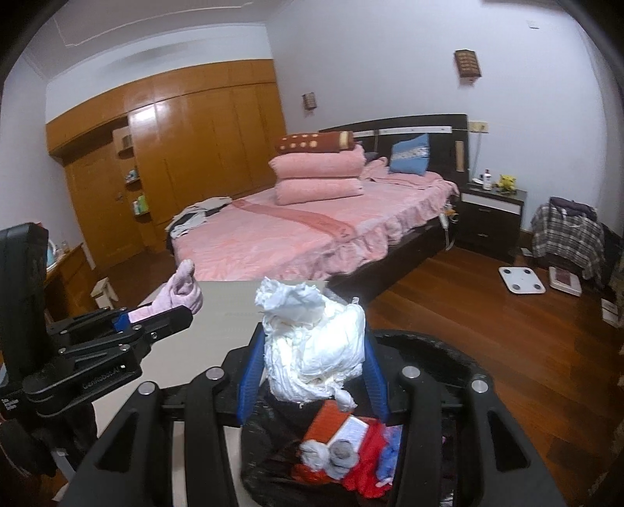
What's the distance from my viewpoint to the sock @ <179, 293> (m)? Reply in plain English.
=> It's about 0.17 meters away.
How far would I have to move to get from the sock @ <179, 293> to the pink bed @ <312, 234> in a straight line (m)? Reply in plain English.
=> I'd say 0.90 meters.
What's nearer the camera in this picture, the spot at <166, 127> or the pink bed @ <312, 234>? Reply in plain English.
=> Should be the pink bed @ <312, 234>.
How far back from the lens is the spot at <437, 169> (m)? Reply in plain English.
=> Somewhere near 1.71 meters.
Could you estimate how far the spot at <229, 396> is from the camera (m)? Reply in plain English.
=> About 0.07 meters from the camera.
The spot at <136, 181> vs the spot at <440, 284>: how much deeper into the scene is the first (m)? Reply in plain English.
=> Around 1.28 meters deeper.
